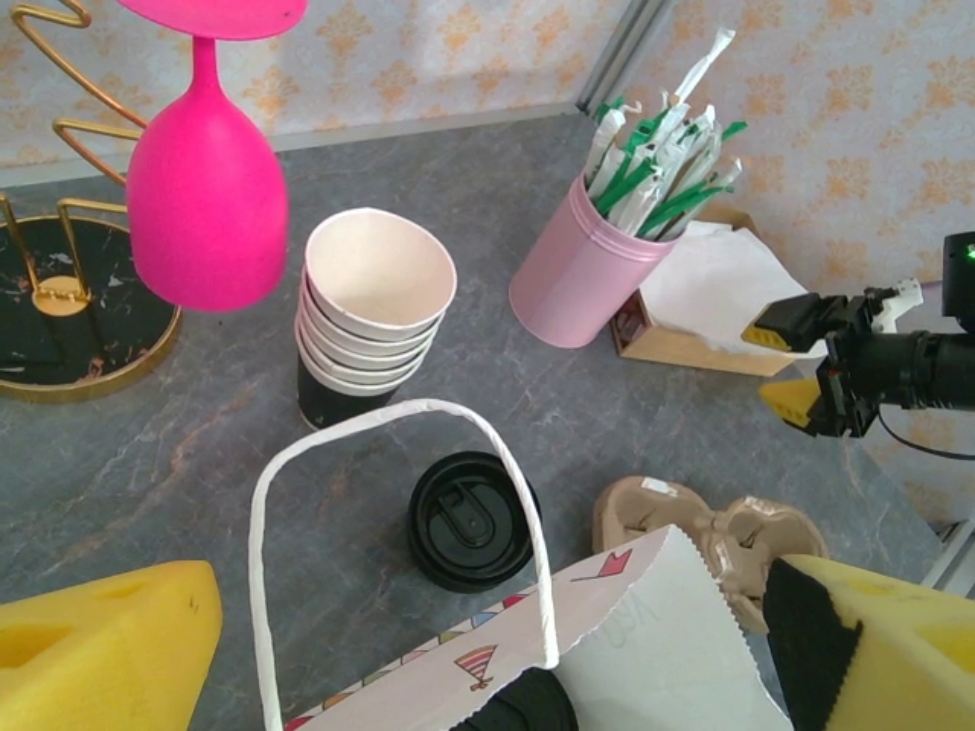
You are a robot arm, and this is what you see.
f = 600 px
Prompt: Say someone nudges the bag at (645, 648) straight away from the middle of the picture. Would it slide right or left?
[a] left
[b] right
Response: [b]

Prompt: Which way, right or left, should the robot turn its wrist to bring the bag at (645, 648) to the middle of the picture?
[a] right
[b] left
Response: [a]

